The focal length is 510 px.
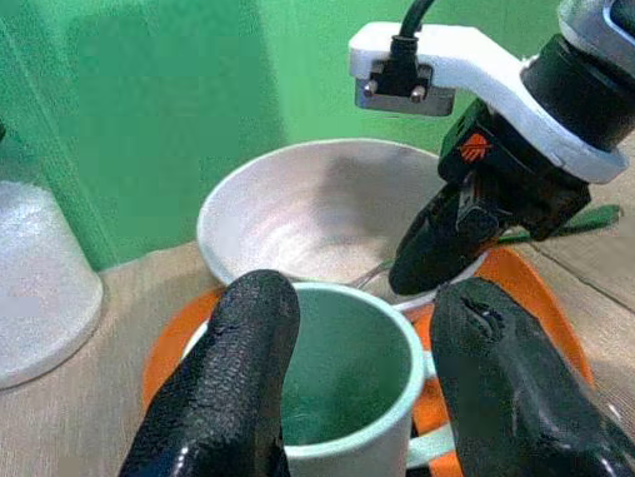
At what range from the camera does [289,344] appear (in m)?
0.086

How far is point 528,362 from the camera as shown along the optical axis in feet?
0.221

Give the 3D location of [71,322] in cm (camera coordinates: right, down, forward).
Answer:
(-15.5, 5.3, 32.2)

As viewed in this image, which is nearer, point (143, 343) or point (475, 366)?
point (475, 366)

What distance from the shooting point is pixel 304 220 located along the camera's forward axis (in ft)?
1.122

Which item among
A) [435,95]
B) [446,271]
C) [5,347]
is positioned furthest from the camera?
[5,347]

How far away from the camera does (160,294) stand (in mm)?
370

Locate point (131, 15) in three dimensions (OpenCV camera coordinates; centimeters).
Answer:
(-11.8, -14.2, 33.2)

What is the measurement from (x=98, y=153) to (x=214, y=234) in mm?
131

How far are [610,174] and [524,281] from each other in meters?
0.127

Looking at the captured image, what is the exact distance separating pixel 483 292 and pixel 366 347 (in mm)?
119

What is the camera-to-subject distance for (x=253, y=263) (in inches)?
12.50

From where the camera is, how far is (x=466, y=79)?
0.194 m

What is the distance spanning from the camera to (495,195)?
209 mm

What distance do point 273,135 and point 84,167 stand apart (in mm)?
140

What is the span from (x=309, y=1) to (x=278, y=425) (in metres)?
0.351

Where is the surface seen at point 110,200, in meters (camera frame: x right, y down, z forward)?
(-0.154, -0.028, 0.382)

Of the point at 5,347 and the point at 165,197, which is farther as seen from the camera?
the point at 165,197

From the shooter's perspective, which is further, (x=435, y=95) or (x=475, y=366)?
(x=435, y=95)

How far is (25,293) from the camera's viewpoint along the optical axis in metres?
0.290

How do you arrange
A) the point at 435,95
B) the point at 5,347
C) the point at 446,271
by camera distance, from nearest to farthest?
the point at 435,95
the point at 446,271
the point at 5,347

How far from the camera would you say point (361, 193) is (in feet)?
1.127

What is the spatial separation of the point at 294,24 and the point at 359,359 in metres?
0.263
